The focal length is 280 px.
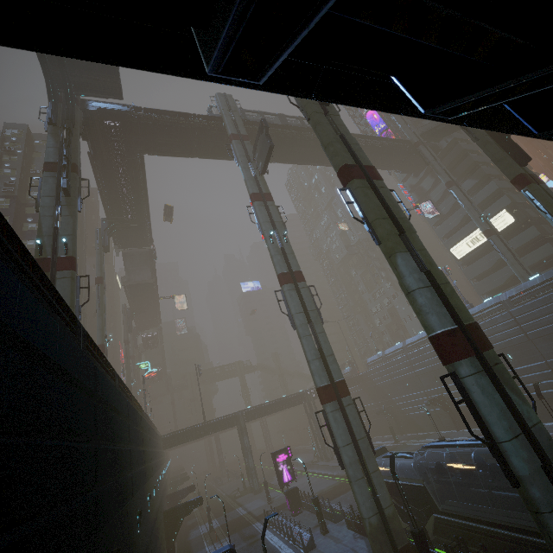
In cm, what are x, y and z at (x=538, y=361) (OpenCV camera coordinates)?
(2927, 950, 3086)

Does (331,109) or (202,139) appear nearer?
(331,109)

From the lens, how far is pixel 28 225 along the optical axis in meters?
38.3

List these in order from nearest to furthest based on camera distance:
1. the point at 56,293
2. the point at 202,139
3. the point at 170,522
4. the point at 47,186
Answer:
the point at 56,293
the point at 47,186
the point at 170,522
the point at 202,139

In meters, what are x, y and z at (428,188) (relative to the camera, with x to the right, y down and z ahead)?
(28.83, -16.67, 52.56)

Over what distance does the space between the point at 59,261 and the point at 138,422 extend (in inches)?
441

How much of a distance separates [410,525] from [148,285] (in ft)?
167

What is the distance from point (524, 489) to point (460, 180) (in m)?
52.4

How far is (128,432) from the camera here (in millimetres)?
11133

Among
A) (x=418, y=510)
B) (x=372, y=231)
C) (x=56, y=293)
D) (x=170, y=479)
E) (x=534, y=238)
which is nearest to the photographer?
(x=56, y=293)

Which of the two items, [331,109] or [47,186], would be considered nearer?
[331,109]

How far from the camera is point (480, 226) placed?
36812mm

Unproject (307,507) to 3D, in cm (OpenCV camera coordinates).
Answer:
(322, 2426, 2902)

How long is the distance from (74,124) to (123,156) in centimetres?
891

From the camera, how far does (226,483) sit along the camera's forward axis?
6181cm

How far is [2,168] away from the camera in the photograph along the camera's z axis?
39.8 meters

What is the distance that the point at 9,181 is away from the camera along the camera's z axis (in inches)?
1527

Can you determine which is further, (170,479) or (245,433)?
(170,479)

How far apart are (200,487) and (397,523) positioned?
7033 cm

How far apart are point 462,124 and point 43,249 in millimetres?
22383

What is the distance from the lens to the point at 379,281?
242 ft

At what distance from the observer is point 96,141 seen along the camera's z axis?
98.5ft

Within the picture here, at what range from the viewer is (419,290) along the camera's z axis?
10.8 m
